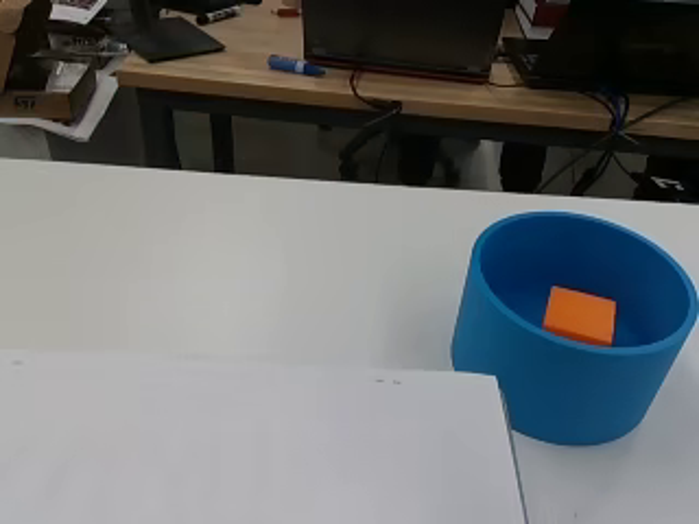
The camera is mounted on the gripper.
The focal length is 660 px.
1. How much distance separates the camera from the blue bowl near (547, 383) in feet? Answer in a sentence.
The camera is 1.5 feet from the blue bowl near (547, 383).
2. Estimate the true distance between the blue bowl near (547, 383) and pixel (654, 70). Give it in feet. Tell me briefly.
Estimated: 3.4 feet.
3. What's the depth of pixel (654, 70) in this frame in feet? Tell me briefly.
Estimated at 4.2 feet.
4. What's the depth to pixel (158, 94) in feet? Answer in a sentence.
The camera is 4.3 feet from pixel (158, 94).
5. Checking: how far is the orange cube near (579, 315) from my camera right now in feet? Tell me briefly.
About 1.7 feet.
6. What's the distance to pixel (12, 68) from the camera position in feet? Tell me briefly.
About 5.0 feet from the camera.
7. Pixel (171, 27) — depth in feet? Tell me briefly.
Depth: 4.7 feet.
